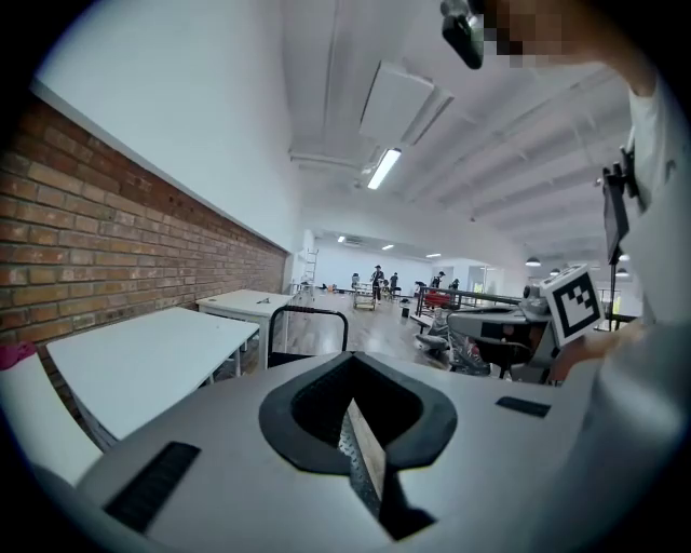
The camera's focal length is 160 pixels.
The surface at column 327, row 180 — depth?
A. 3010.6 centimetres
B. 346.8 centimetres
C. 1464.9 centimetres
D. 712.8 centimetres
B.

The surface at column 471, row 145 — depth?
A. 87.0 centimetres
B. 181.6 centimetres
B.

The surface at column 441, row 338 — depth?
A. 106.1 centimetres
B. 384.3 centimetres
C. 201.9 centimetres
C.

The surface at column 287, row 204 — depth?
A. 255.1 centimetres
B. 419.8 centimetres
A.

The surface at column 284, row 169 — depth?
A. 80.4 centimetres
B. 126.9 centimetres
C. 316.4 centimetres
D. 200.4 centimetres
D.

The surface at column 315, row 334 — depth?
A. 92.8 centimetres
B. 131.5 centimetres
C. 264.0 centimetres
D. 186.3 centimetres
C.

